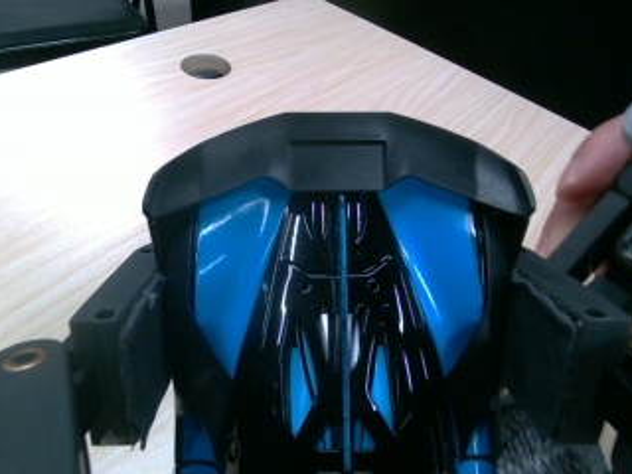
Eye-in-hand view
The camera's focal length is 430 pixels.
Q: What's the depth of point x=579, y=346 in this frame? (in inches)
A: 2.5in
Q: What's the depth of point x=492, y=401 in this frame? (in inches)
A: 3.1in
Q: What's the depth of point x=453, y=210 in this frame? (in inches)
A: 3.1in
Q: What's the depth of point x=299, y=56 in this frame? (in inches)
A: 18.2in
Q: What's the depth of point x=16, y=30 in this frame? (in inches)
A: 32.2in
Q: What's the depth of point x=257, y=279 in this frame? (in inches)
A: 3.0in
